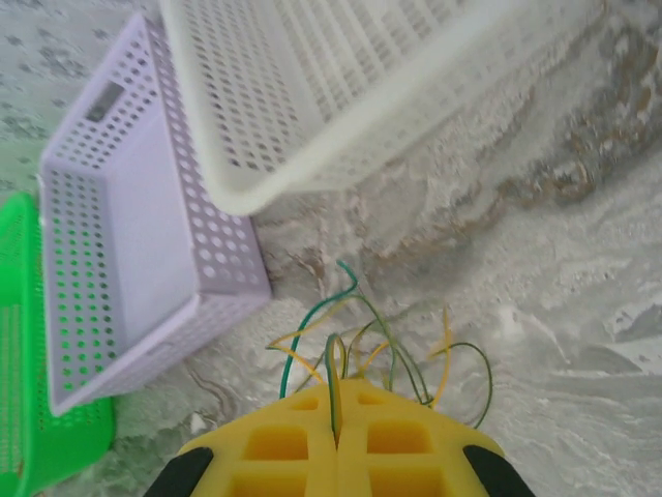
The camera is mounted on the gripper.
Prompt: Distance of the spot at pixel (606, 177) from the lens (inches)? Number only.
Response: 8.5

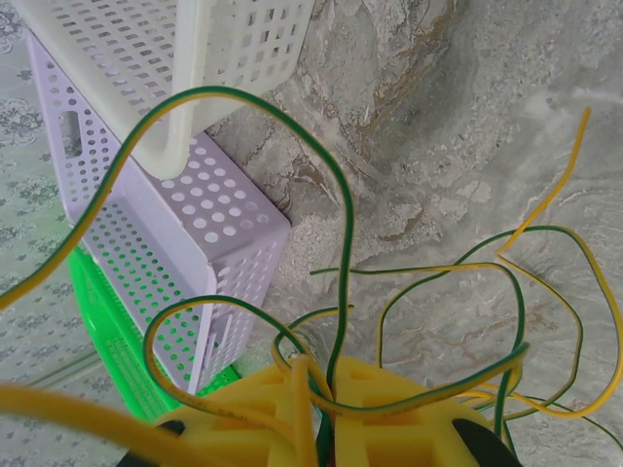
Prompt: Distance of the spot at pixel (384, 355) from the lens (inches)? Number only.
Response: 11.0

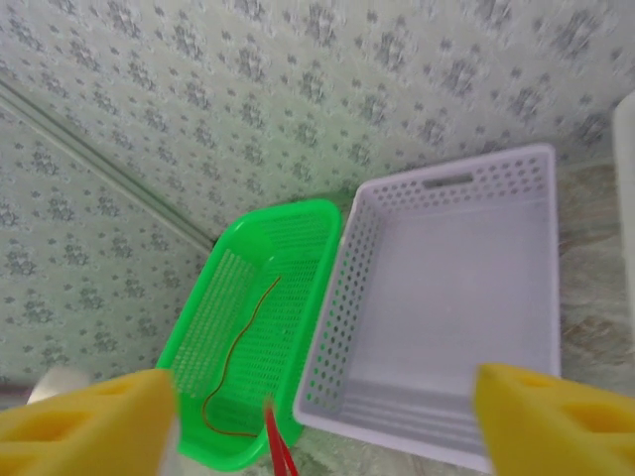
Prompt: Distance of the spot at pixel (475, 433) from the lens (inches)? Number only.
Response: 15.0

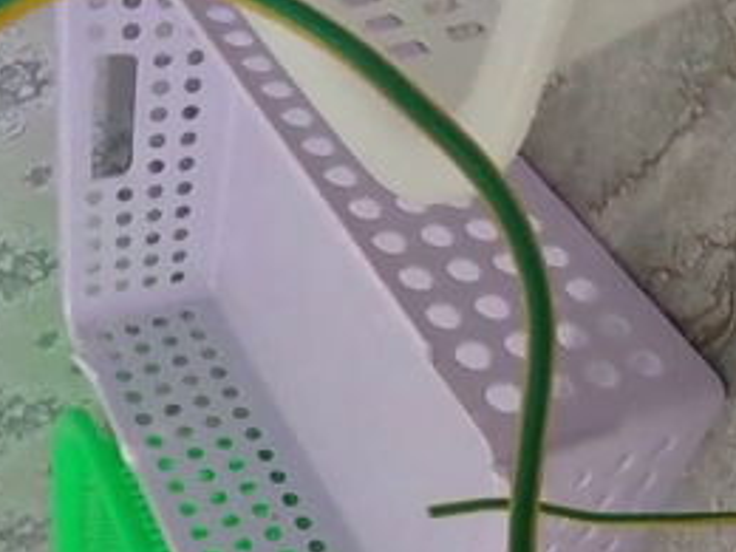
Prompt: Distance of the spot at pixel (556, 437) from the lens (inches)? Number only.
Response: 10.0

